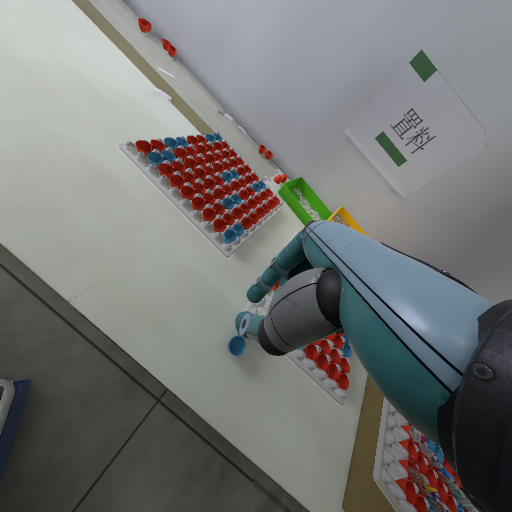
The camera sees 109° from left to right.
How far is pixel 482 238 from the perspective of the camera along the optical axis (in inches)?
22.28

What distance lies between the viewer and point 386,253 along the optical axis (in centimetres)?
7.5

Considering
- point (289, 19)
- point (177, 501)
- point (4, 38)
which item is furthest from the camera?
point (177, 501)

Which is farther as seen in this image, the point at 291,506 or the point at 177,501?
the point at 291,506

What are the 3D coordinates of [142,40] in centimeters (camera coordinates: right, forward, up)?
(-39.2, 62.4, 74.5)

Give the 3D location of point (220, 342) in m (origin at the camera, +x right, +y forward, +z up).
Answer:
(-0.061, 0.311, -0.149)

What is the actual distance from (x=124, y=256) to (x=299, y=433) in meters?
0.42

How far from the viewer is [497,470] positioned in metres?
0.03

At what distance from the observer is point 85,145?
0.34m

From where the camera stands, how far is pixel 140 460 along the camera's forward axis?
0.69 m

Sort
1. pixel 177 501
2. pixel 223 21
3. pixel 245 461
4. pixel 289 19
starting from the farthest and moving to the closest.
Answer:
1. pixel 245 461
2. pixel 177 501
3. pixel 223 21
4. pixel 289 19

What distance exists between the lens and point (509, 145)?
0.45 metres

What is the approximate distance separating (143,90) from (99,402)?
3.558 ft

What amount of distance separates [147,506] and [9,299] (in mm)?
920

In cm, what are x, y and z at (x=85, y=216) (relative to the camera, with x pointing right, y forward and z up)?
(-27.2, 28.8, 6.3)

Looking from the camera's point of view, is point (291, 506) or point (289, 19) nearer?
point (289, 19)

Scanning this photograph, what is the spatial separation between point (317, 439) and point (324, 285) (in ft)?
1.33

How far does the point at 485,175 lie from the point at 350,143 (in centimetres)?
36.4

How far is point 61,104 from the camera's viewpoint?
354 mm

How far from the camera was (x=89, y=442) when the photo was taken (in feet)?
2.11

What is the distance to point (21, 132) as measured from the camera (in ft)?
0.96

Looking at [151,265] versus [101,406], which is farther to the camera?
[101,406]

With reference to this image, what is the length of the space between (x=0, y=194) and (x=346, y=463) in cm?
70.1
